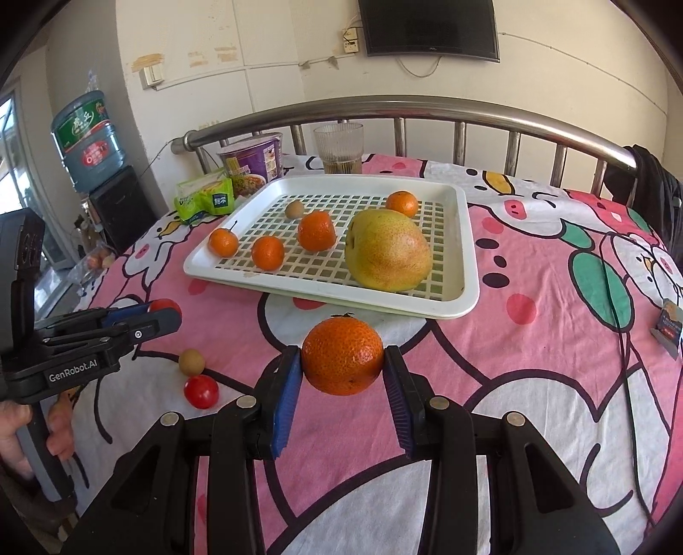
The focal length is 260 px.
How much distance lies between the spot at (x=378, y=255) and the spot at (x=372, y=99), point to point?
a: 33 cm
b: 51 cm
b
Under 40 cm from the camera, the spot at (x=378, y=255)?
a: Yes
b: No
a
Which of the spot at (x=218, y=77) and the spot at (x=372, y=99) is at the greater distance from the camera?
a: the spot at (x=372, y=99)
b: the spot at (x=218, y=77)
b
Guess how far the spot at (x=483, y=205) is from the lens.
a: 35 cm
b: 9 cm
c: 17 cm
a
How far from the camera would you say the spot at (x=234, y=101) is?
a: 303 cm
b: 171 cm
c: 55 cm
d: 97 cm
d
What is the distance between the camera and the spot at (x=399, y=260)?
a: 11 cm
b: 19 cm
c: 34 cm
b
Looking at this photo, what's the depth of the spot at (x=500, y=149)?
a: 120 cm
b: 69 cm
a
